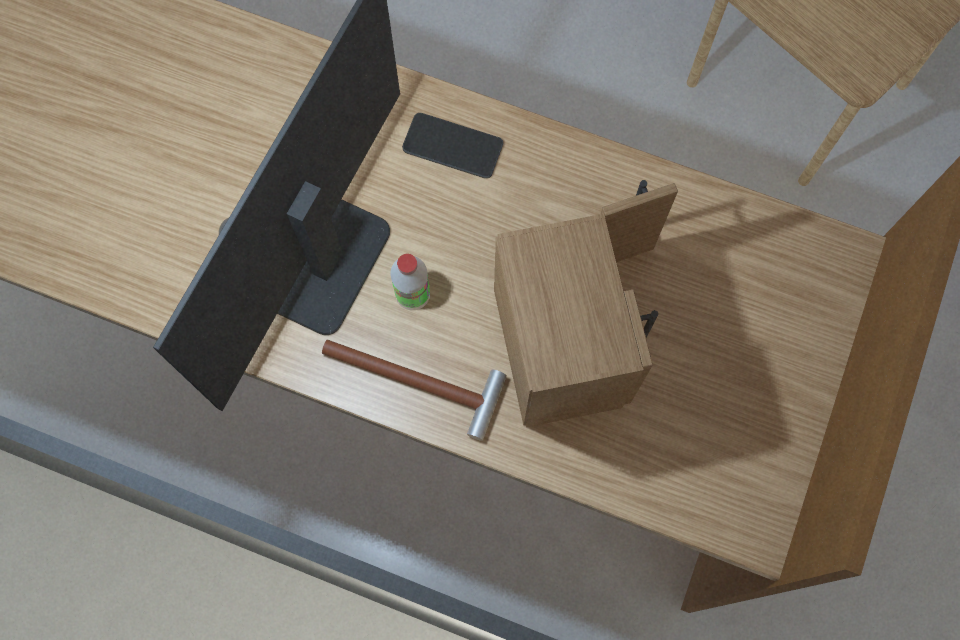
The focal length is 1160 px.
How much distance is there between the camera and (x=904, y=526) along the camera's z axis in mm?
2673

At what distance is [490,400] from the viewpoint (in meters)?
1.820

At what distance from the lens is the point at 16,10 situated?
2042 mm

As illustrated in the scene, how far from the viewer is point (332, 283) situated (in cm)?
189.0

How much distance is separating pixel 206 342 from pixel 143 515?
1263 mm

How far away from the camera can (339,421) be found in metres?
2.743

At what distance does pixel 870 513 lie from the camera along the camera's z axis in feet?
4.769

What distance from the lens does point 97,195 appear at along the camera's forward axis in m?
1.945

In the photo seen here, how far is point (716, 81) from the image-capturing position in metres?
2.990

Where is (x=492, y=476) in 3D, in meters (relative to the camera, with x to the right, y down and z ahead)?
(0.029, 0.364, 2.707)

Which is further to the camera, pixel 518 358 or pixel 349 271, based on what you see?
pixel 349 271

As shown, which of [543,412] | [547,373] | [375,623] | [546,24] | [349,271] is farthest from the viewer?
[546,24]

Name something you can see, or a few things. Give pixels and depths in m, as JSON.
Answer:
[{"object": "hammer", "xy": [428, 384], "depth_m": 1.828}, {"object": "phone", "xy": [452, 145], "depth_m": 1.960}]

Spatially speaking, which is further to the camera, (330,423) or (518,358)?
(330,423)

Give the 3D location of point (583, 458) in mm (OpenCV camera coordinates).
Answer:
(162, 217, 1820)

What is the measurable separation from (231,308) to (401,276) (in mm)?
284

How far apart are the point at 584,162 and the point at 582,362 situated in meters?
0.483

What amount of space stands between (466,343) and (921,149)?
63.97 inches
